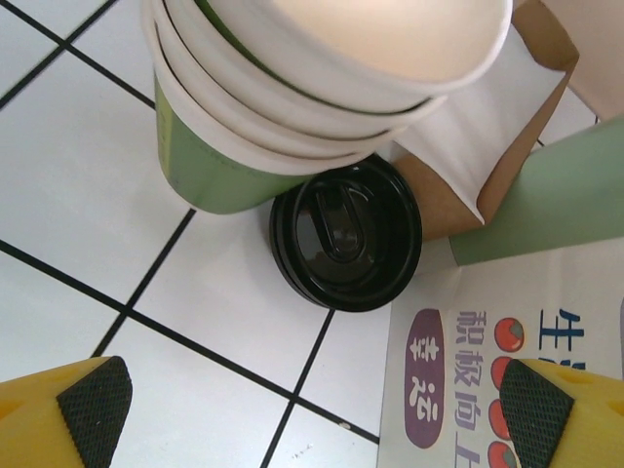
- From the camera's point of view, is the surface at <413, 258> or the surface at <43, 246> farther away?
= surface at <413, 258>
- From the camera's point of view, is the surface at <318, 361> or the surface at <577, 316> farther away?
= surface at <318, 361>
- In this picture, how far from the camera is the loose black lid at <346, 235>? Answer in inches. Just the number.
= 8.9
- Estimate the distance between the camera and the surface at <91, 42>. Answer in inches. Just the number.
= 8.0
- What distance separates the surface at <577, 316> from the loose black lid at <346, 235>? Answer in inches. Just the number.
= 4.7
